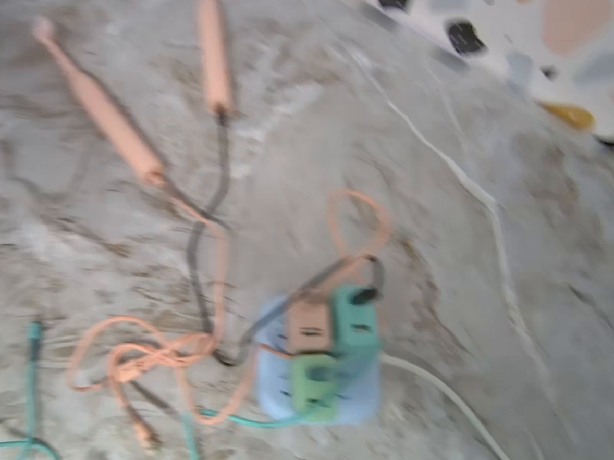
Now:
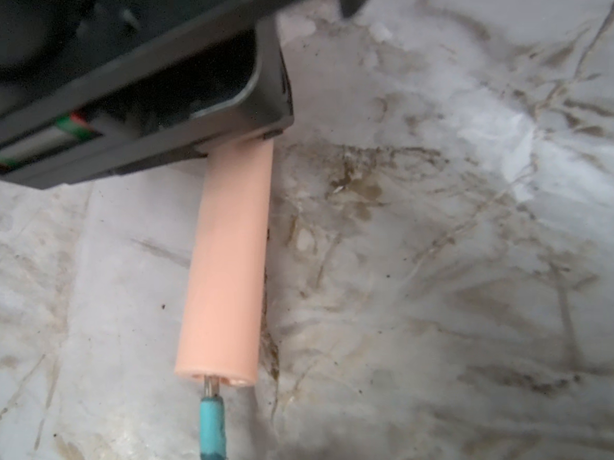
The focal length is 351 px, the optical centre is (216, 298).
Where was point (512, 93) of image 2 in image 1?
[40, 215]
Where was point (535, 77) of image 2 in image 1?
[49, 208]
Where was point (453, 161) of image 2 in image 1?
[20, 248]
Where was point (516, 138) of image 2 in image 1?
[41, 235]
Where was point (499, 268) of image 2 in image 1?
[34, 288]
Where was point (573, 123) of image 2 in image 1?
[60, 226]
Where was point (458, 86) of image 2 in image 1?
[24, 214]
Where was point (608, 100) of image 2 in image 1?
[72, 216]
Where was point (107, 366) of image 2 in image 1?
out of view
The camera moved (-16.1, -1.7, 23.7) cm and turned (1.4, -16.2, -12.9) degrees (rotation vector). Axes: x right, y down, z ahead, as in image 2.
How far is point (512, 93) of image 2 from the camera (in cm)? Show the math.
Same point in image 1: (40, 215)
Lens distortion: small, but non-square pixels can throw off triangulation
Estimated depth ≈ 13.4 cm
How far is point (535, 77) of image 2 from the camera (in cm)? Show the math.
Same point in image 1: (49, 208)
Lens distortion: small, but non-square pixels can throw off triangulation
Estimated depth ≈ 13.3 cm
